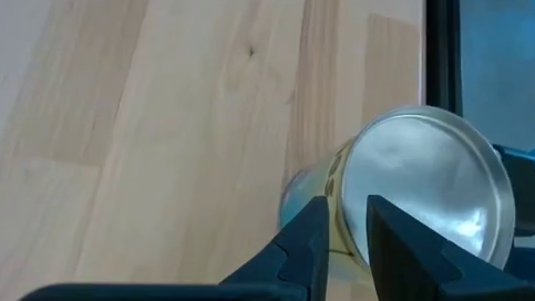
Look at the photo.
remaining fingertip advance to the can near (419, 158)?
Approx. 0.016m.
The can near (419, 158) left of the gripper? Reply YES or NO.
NO
